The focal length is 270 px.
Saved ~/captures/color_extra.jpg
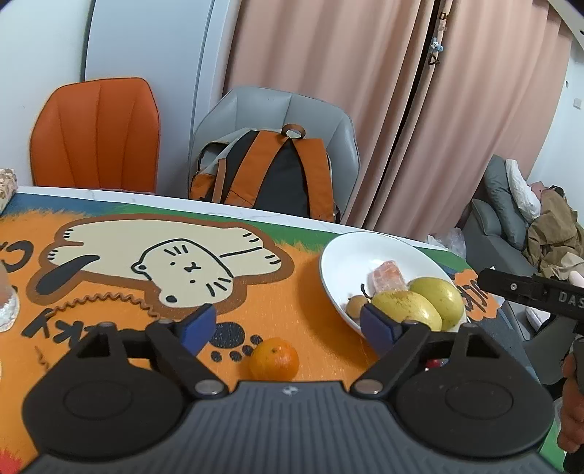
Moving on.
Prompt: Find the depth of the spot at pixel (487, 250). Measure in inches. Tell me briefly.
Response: Maybe 58.8 in.

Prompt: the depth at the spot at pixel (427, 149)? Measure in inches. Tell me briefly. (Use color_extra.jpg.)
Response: It's roughly 55.8 in from the lens.

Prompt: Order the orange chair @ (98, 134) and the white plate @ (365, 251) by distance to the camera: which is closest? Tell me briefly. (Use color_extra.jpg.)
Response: Going with the white plate.

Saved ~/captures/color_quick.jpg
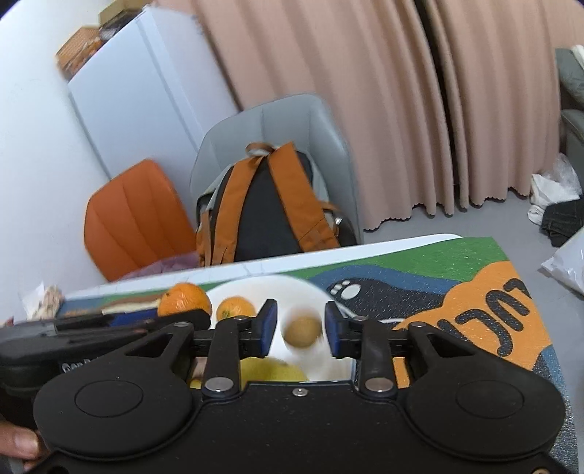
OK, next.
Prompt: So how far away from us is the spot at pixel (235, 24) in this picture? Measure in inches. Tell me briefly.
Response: That's 37.9 in.

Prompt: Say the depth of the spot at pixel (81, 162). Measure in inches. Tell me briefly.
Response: Around 33.6 in.

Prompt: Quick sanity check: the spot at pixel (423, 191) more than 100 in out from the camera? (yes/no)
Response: no

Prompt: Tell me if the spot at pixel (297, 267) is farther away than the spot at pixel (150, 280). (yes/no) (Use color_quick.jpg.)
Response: no

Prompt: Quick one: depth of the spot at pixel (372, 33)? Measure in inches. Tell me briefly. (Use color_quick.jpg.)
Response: It's about 36.4 in away.

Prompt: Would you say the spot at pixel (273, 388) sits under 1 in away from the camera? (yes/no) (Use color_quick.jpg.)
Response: no

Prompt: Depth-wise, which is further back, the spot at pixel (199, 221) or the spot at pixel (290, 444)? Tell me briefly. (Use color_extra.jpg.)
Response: I'd go with the spot at pixel (199, 221).

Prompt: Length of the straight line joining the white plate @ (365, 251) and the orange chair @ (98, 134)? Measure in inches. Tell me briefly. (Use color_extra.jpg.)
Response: My estimate is 35.4 in.

